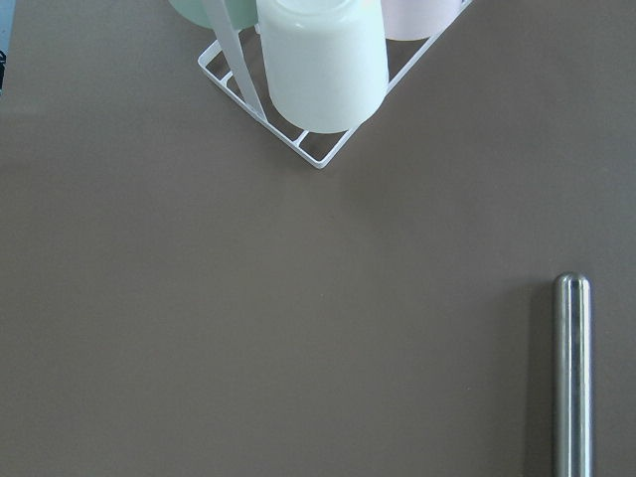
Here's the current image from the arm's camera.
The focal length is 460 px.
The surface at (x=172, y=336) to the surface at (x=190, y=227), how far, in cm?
about 8.5 cm
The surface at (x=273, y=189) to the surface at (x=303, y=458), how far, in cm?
about 20.2 cm
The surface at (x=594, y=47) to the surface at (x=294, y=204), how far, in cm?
about 27.4 cm
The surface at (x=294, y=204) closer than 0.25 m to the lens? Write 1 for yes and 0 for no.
0
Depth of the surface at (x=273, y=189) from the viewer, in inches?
about 14.4 in
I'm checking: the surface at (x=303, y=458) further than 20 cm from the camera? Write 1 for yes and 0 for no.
1
